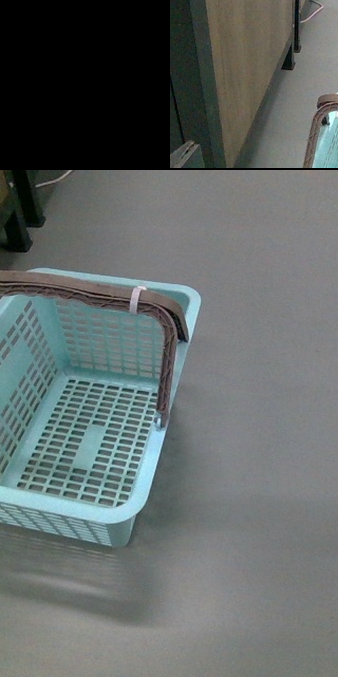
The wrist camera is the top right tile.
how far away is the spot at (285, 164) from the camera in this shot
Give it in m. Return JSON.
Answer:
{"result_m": 0.794}
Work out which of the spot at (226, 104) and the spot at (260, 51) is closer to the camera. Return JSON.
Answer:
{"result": "spot at (226, 104)"}
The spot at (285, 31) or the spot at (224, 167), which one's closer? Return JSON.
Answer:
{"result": "spot at (224, 167)"}
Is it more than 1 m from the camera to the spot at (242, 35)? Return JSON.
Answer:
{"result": false}
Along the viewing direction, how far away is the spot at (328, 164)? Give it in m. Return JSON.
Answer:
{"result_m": 0.599}
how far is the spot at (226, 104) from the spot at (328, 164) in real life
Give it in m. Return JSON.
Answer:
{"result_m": 0.210}
